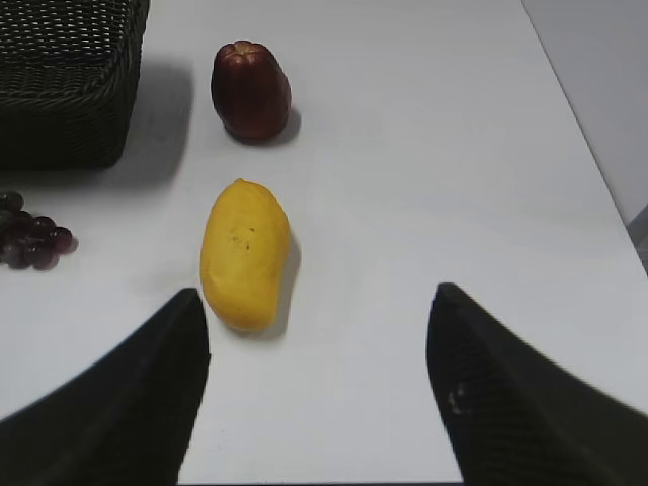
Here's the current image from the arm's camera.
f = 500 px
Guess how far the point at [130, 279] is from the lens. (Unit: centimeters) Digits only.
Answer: 40
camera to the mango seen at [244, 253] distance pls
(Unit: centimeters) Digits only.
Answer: 35
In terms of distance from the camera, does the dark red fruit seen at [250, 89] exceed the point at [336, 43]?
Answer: no
